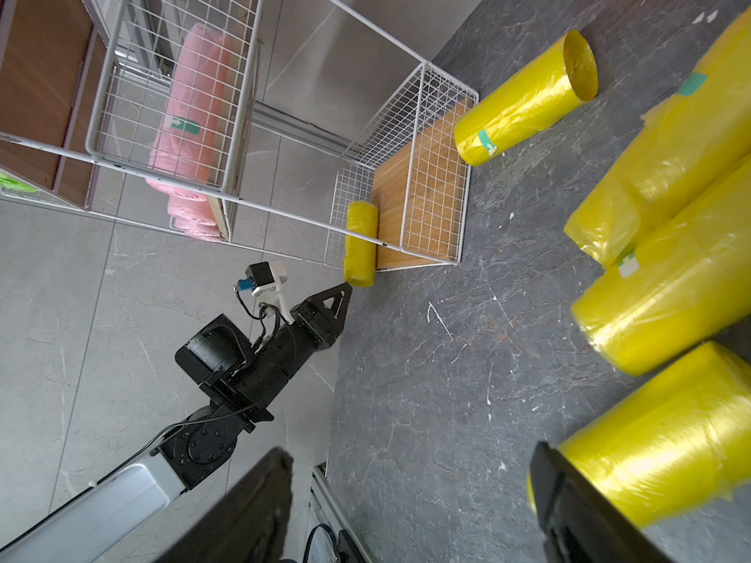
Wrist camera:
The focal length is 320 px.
To aim at the stray pink roll located at (204, 59), where should the TCP go, across and up or down, in cm?

18.6 cm left, 12.7 cm up

To aim at the yellow roll located at (554, 85), where should the TCP go, across and up or down, in cm?

10.2 cm right, 10.6 cm up

Measured only along the gripper's pointing direction, how far away from the fingertips is the stray pink roll located at (204, 59), in cm?

25.8 cm

Tell me how much farther the gripper must advance to line up with the yellow roll located at (554, 85). Give it in cm.

21.6 cm

